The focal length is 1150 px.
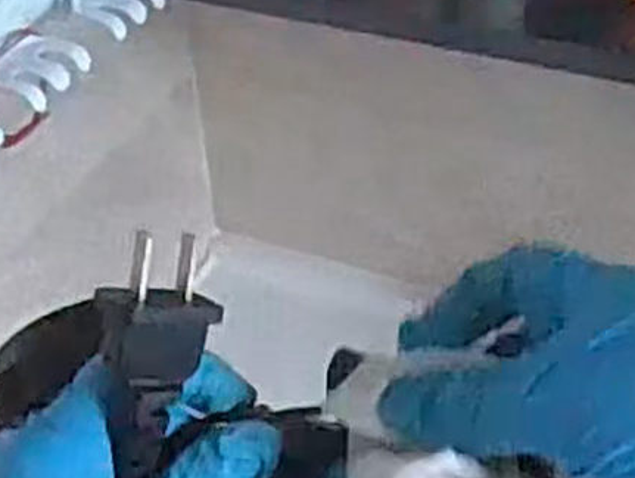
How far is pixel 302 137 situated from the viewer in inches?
37.26

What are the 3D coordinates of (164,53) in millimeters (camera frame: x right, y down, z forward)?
(-120, -144, 898)

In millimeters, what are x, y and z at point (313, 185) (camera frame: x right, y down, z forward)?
(-4, -44, 963)

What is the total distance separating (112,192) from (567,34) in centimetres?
36.1

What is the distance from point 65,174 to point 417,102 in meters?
0.273

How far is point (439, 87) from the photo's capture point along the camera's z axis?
873 millimetres

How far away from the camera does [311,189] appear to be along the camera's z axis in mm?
965

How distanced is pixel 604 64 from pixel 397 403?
43.7 centimetres

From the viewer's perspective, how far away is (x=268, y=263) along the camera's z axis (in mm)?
1003

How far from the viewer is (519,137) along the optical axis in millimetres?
855

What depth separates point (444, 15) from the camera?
720 mm

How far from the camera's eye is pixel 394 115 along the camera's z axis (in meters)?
0.906

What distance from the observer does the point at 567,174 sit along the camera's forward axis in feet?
2.754

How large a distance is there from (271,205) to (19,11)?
40.7 centimetres

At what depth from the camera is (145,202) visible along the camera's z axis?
3.025 feet

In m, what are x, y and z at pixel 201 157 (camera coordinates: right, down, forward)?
(-0.101, -0.070, 0.989)
